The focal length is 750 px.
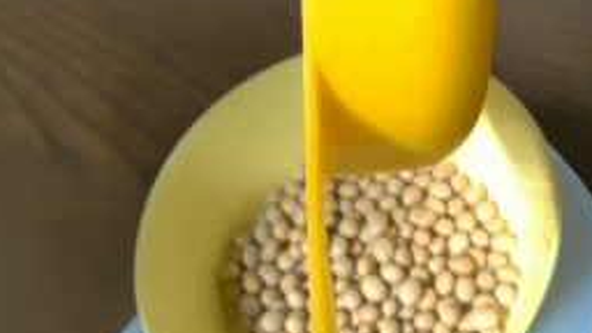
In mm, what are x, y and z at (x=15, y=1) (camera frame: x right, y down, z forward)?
(-167, -99, 451)

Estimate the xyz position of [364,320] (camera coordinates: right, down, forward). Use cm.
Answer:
(2.0, 4.5, 22.0)

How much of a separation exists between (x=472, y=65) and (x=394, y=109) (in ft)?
0.049

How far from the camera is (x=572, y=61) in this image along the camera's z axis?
0.303 m

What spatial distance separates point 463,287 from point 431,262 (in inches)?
0.51

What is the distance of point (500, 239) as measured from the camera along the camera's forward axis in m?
0.225

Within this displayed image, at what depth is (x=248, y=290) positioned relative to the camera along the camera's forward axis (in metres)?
0.238

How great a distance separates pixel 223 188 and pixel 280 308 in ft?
0.147

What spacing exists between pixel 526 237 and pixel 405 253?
3.6 cm

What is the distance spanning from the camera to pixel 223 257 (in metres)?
0.247

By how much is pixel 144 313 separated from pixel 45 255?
0.153 m

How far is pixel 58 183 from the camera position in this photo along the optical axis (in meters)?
0.361

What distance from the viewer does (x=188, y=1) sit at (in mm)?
399

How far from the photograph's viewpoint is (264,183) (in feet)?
0.843

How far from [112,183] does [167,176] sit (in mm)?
128

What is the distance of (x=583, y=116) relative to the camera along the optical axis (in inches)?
11.35

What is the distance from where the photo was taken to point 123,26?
0.406 metres

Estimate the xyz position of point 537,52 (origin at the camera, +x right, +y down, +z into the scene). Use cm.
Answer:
(10.1, -4.8, 31.0)
